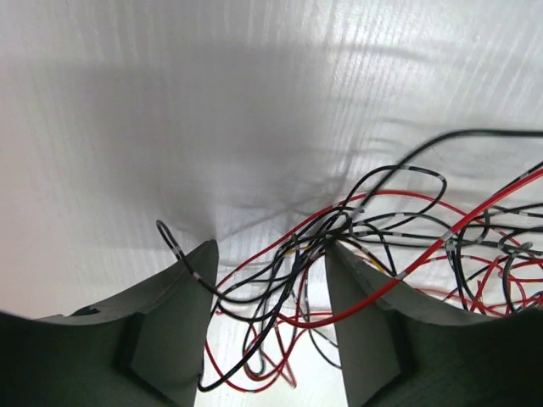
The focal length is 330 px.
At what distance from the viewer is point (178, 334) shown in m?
0.094

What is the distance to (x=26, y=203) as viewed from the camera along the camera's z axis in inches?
5.34

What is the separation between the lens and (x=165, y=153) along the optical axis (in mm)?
126

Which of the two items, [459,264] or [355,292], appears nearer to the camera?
[355,292]

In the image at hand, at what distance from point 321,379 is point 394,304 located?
6.58 inches

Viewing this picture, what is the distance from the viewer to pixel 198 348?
0.117m

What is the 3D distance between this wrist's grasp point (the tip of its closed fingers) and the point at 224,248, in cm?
1.4

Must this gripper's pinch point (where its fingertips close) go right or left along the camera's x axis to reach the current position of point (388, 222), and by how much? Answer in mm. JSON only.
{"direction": "right", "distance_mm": 58}

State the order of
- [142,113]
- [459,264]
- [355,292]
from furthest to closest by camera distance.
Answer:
1. [459,264]
2. [142,113]
3. [355,292]

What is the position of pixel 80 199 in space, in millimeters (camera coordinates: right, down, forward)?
(-72, -5, 136)

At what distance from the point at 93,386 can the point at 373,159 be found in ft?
0.372

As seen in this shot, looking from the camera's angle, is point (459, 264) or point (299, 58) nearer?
point (299, 58)

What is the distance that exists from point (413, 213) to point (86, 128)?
133 millimetres

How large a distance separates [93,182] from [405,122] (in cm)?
12.2

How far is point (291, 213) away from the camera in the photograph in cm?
14.1

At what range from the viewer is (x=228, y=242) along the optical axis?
150mm

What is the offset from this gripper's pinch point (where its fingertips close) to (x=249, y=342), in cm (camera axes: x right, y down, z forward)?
(-0.4, 5.8, 4.1)

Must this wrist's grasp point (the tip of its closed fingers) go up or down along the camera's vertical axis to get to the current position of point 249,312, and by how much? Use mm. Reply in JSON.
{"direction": "down", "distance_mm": 36}

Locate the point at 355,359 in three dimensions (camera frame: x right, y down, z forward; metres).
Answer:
(0.029, 0.044, 0.096)

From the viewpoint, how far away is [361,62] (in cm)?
10.9

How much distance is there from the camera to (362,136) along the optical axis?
123 millimetres

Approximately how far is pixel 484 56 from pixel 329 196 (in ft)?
0.238

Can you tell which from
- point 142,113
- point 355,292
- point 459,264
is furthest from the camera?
point 459,264

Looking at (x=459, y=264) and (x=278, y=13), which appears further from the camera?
(x=459, y=264)

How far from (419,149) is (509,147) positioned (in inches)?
1.49

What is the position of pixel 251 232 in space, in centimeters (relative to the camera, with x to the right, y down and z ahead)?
(-0.3, 0.9, 14.7)

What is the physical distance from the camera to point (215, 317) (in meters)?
0.177
